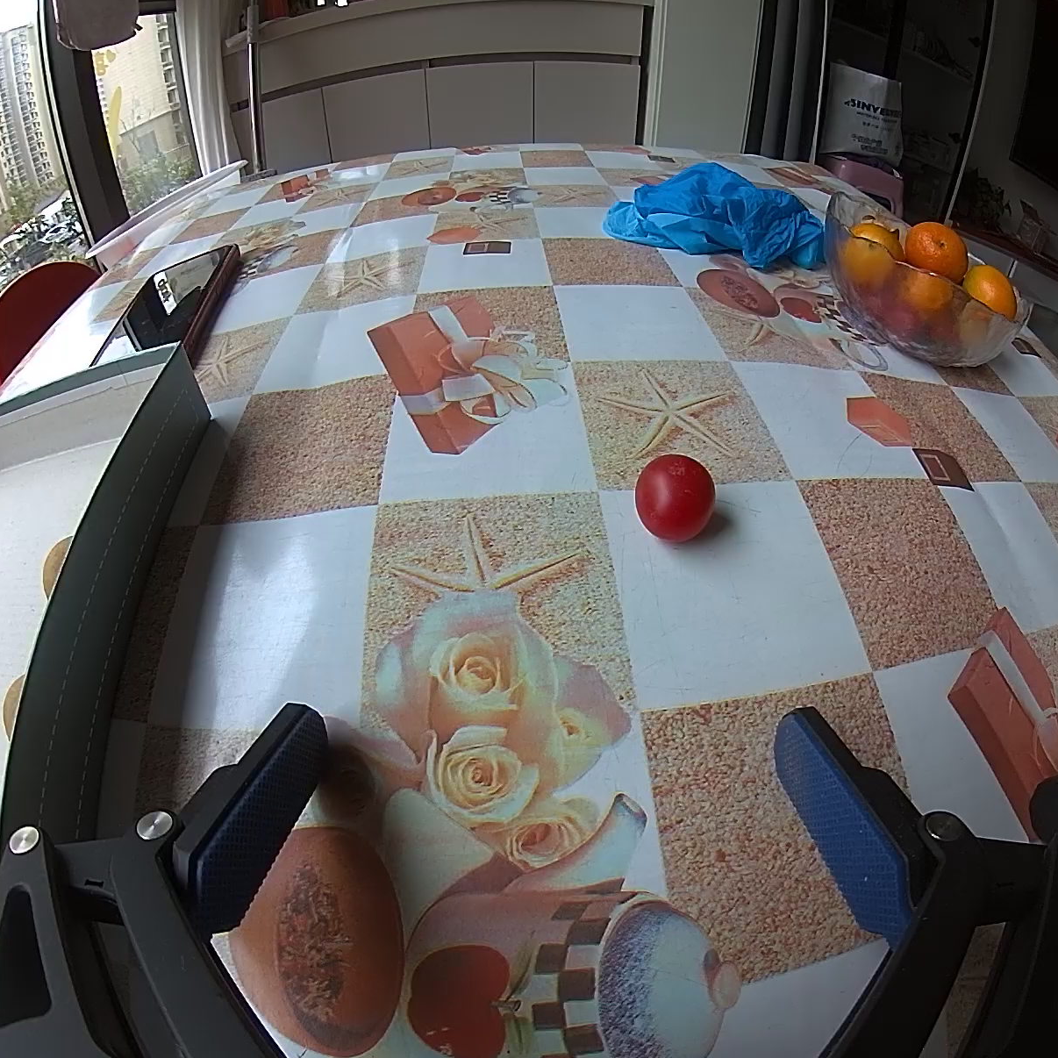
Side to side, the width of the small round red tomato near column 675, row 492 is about two centimetres.
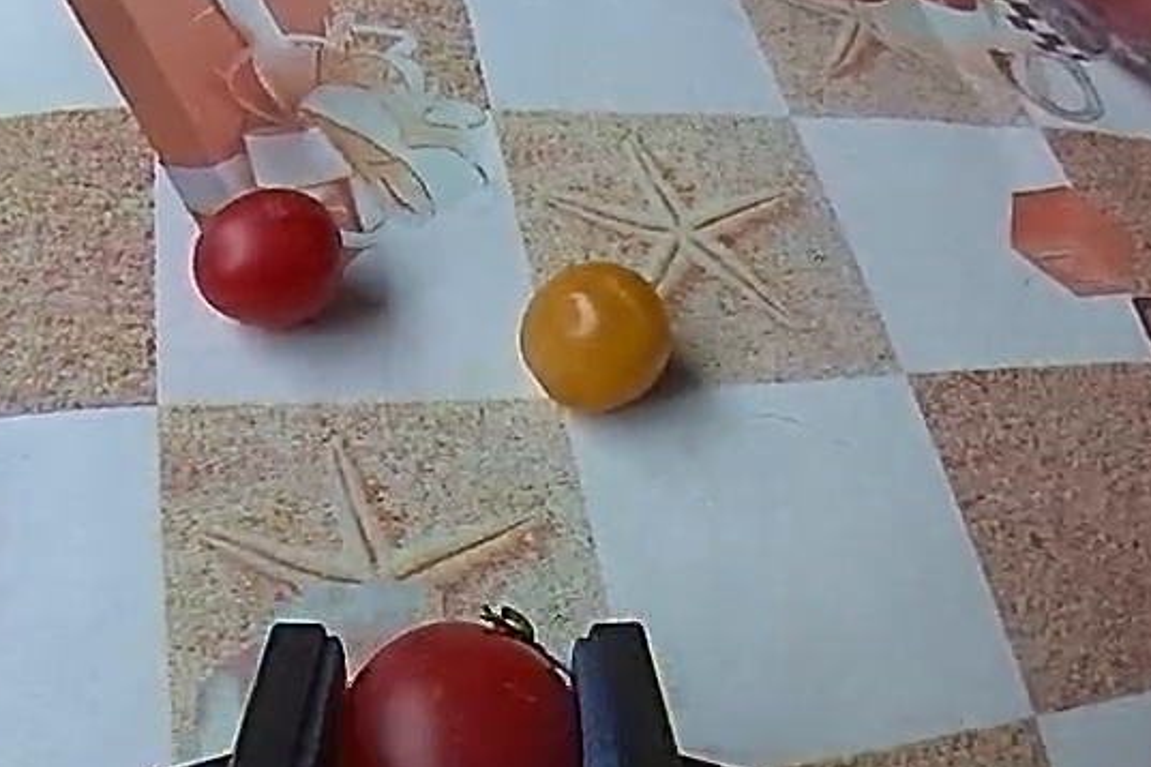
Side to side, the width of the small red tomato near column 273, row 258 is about two centimetres.
